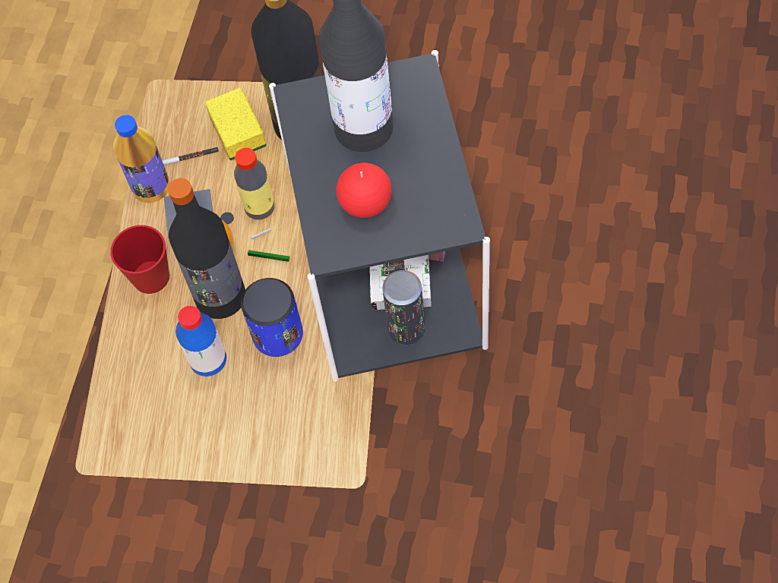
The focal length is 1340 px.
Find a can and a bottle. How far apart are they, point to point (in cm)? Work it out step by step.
Can: pixel (272, 316), depth ≈ 181.7 cm
Bottle: pixel (253, 184), depth ≈ 193.1 cm
Offset in the image plane ≈ 19.2 cm
Depth offset = 193.1 - 181.7 = 11.4 cm
Straight-line distance = √(offset in the image plane² + depth offset²) = √(19.2² + 11.4²) = 22.3 cm
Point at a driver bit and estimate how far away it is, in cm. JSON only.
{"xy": [268, 256], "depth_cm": 197.8}
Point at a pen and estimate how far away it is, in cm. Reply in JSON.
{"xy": [190, 155], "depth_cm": 206.9}
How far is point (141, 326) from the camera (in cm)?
194.6
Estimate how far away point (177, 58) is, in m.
3.08
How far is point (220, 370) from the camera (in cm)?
190.5
